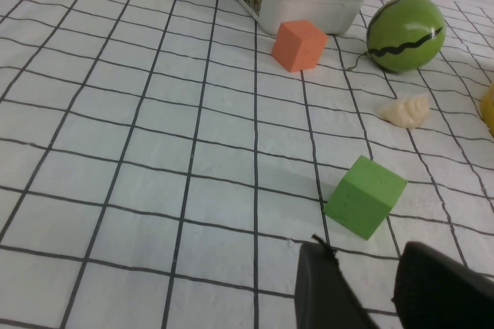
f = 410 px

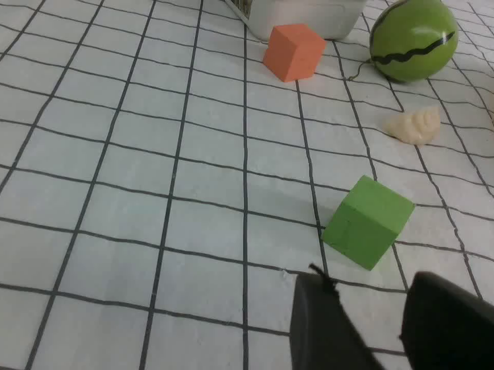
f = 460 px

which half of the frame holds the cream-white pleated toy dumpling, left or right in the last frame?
right
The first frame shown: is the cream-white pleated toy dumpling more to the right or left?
right
